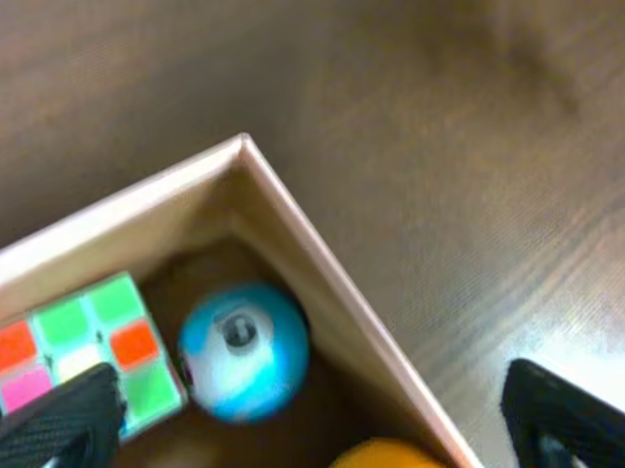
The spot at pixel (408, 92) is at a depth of 12.2 inches.
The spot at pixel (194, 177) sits 5.9 inches from the camera.
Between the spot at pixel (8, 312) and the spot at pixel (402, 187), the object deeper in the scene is the spot at pixel (402, 187).
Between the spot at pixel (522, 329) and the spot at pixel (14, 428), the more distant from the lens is the spot at pixel (522, 329).
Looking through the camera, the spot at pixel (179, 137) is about 10.2 inches away.
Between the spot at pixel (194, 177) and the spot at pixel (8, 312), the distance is 3.2 inches.
